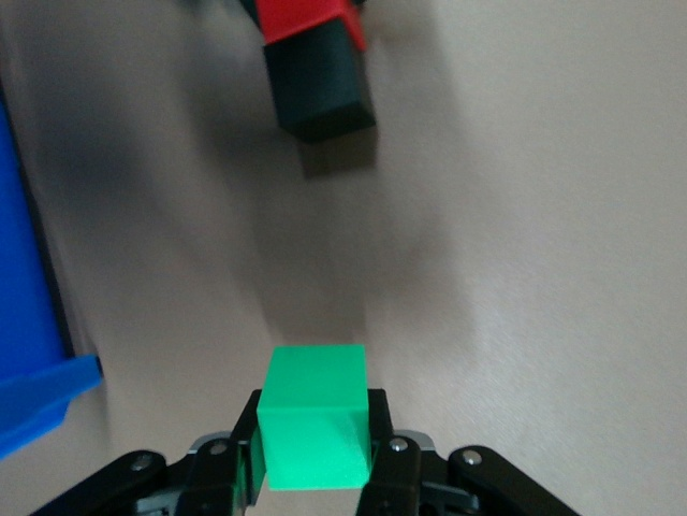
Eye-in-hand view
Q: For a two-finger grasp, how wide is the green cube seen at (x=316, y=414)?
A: Probably around 0.03 m.
